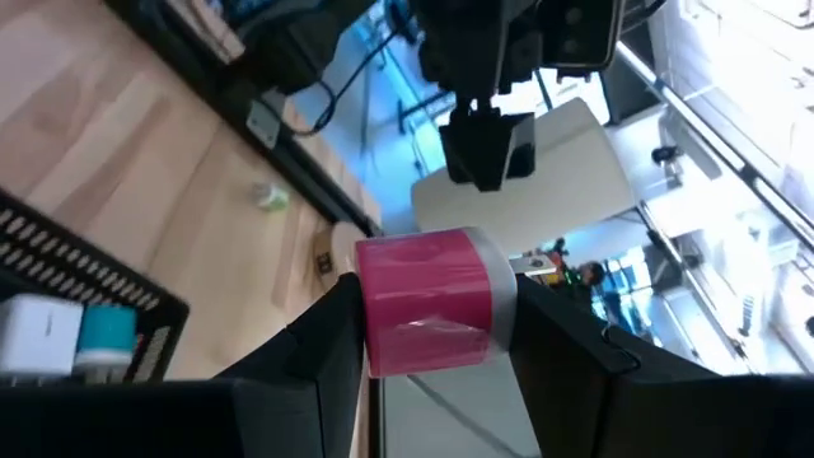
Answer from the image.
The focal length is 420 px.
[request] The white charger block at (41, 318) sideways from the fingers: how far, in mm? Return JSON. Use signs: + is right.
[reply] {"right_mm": -233}
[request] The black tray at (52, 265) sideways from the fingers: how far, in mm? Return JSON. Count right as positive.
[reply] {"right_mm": -244}
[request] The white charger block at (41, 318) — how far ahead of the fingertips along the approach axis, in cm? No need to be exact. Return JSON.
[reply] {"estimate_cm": 12}
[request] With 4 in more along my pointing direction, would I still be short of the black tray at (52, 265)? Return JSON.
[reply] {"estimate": true}
